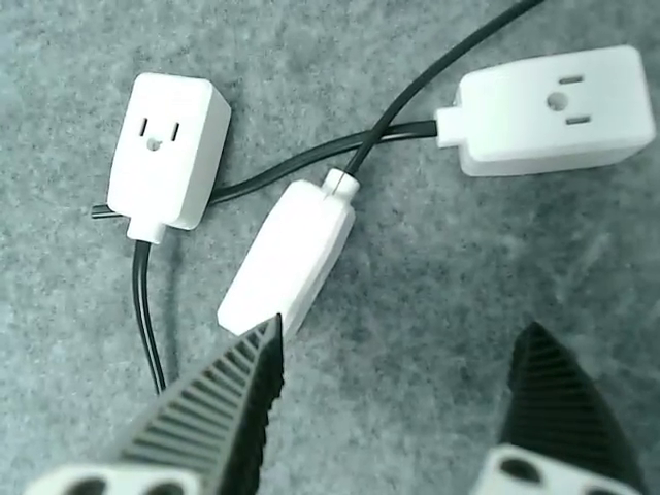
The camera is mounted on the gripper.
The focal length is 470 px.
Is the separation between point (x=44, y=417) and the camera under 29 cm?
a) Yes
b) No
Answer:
a) Yes
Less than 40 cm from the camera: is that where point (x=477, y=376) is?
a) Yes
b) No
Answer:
a) Yes
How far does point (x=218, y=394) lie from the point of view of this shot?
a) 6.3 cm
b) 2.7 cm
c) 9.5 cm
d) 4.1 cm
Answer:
c) 9.5 cm
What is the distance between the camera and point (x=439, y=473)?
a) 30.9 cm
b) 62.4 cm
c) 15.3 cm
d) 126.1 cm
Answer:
c) 15.3 cm
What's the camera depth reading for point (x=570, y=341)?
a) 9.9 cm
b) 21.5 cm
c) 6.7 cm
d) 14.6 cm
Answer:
d) 14.6 cm
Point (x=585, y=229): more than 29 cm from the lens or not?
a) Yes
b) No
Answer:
b) No
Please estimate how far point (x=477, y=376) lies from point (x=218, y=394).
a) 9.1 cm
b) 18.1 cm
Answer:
a) 9.1 cm
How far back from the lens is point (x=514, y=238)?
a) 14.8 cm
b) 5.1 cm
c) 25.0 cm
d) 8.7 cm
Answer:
a) 14.8 cm
